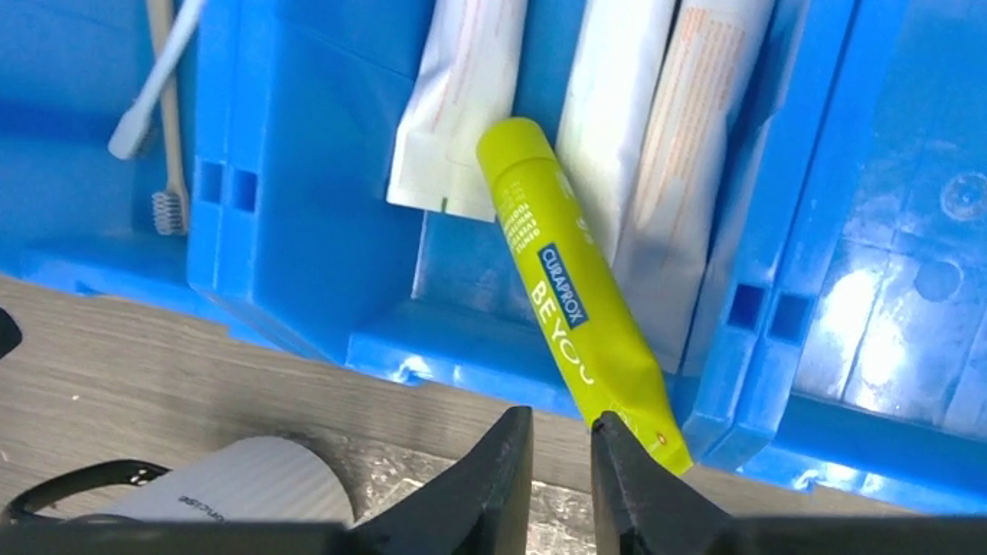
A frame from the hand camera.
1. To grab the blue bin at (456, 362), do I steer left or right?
left
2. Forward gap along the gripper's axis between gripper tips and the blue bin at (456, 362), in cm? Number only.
6.5
